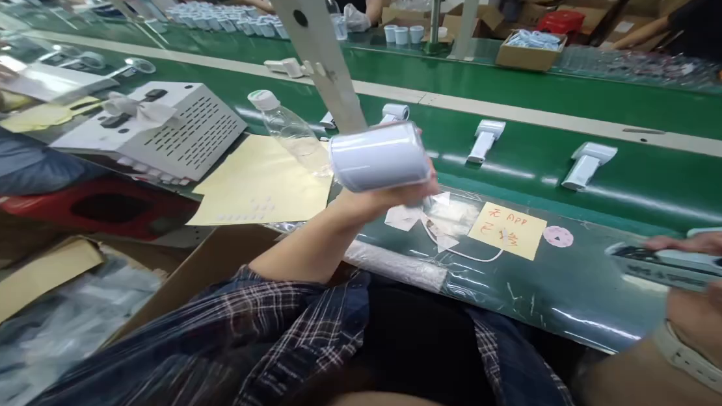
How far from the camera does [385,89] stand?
592 millimetres

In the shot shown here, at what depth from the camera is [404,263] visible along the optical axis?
34.9 cm

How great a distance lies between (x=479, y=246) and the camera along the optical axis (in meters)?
0.33

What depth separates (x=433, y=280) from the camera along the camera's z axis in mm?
324

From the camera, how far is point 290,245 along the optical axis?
0.26 metres

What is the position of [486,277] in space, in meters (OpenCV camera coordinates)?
(0.207, 0.166, 0.307)

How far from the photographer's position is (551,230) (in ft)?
1.01

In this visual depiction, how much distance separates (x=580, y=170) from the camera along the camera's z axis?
32.5cm

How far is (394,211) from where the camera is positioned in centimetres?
40.3

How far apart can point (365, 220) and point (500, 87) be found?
1.20 m

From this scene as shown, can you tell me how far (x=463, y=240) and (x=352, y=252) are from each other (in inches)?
8.10

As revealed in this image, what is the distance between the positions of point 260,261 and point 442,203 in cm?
31.1

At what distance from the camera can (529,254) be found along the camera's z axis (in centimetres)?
30.0

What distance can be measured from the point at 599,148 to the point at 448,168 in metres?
0.33

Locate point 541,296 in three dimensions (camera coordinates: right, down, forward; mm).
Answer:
(283, 198, 271)

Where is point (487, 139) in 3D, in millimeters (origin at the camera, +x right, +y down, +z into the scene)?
(295, -200, 418)

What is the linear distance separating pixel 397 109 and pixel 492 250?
0.50 meters
